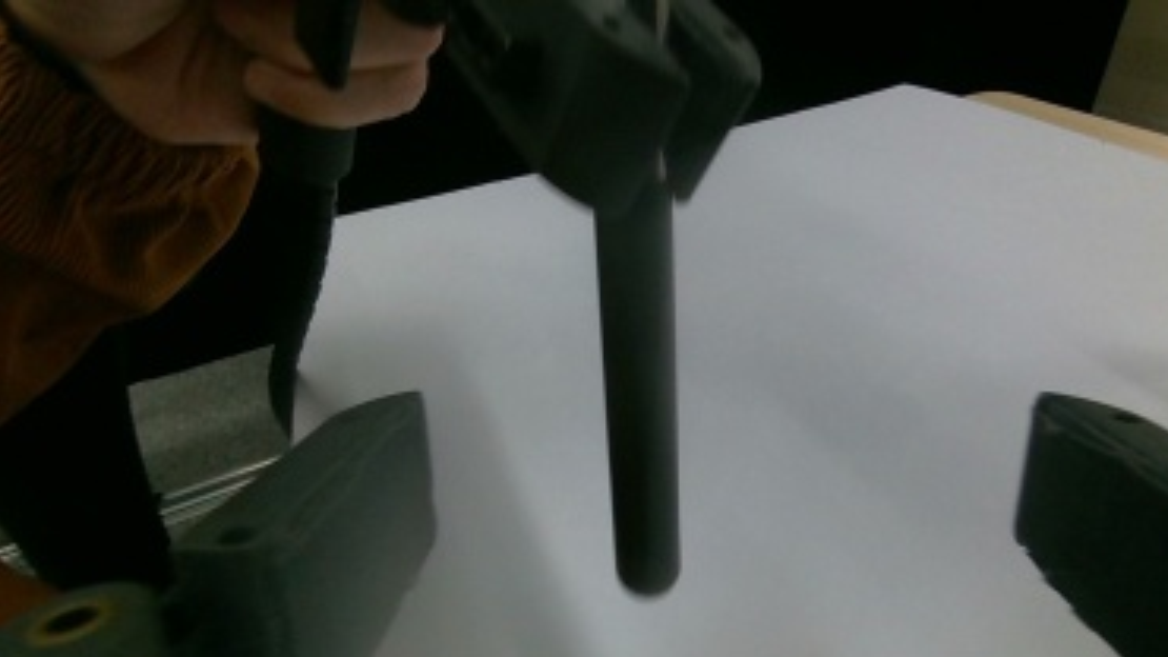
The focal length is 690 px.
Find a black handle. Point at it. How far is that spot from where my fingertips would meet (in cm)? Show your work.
Where the fingertips would meet: at (719, 417), depth ≈ 11.2 cm
Black handle: at (639, 393), depth ≈ 10.8 cm
Ahead = object depth − fingertip depth = 10.8 − 11.2 = -0.4 cm
Right of the fingertips ≈ -1.3 cm
Down from the fingertips ≈ -0.4 cm
Distance = √(ahead² + right² + down²) = √((-0.4)² + (-1.3)² + (-0.4)²) = 1.4 cm
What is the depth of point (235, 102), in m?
0.181
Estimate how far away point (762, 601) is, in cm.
20.1
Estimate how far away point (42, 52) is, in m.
0.180
